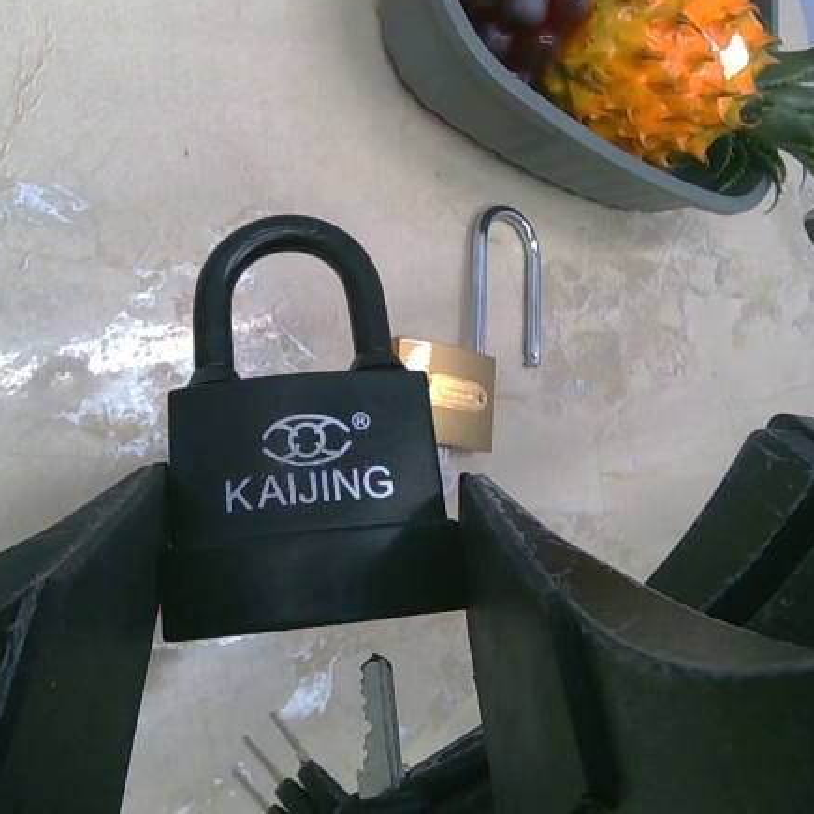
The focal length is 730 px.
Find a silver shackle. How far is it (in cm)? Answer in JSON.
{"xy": [498, 214], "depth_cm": 36.6}
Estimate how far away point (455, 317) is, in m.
0.350
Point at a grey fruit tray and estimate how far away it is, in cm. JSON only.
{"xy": [444, 64], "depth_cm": 31.1}
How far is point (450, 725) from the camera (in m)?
0.320
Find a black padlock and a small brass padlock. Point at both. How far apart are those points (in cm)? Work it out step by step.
Black padlock: pixel (307, 509), depth ≈ 13.3 cm
Small brass padlock: pixel (461, 373), depth ≈ 32.9 cm
Offset in the image plane ≈ 6.1 cm
Depth offset = 32.9 − 13.3 = 19.6 cm
Distance = √(offset in the image plane² + depth offset²) = √(6.1² + 19.6²) = 20.5 cm
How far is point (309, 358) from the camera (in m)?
0.304
